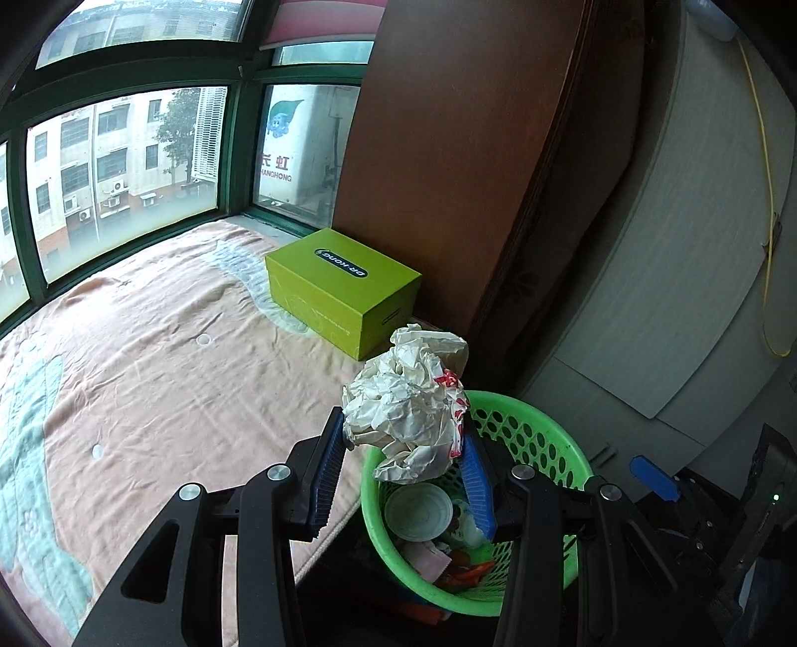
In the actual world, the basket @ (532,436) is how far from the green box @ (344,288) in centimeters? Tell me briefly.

Estimated: 32.0 cm.

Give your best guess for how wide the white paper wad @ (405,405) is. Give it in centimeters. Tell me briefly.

Around 4.6 cm, I'd say.

